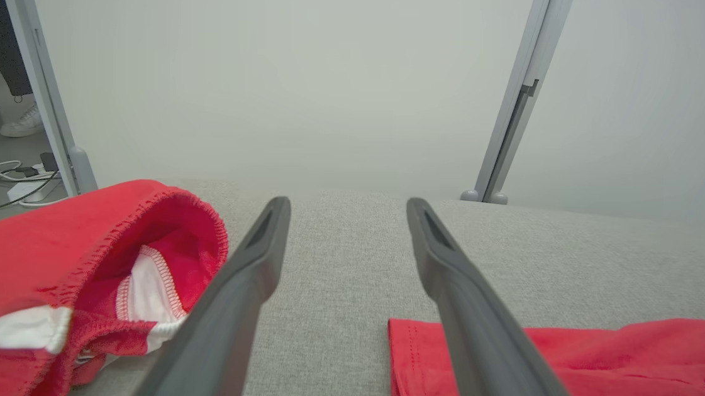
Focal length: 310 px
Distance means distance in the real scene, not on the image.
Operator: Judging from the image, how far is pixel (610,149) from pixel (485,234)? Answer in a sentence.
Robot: They're about 0.535 m apart.
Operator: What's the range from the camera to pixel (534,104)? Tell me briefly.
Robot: 0.620 m or so.
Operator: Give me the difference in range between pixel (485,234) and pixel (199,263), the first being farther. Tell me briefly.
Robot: 0.110 m, approximately.
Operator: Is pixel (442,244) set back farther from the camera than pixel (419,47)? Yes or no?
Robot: No
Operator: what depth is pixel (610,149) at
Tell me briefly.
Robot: Close to 0.650 m.
